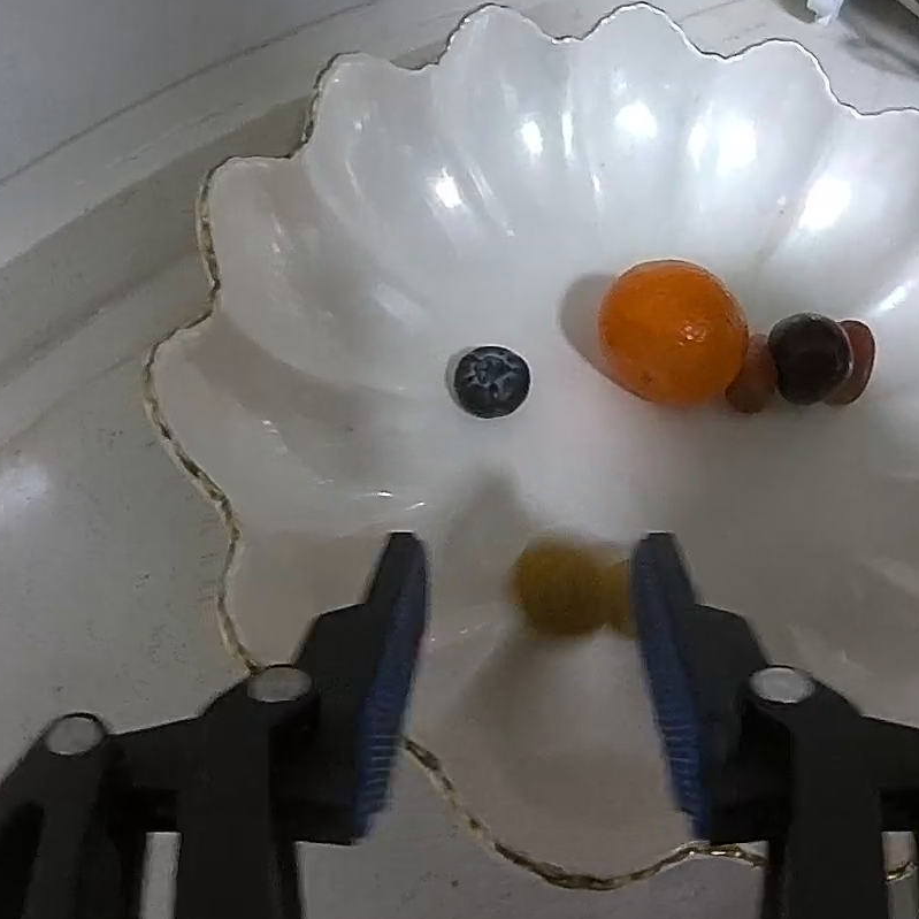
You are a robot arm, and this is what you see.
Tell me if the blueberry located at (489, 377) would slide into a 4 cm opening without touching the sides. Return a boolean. True
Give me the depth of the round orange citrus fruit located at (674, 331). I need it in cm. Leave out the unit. 19.5
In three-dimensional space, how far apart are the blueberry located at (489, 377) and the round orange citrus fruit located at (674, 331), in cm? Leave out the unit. 5.5
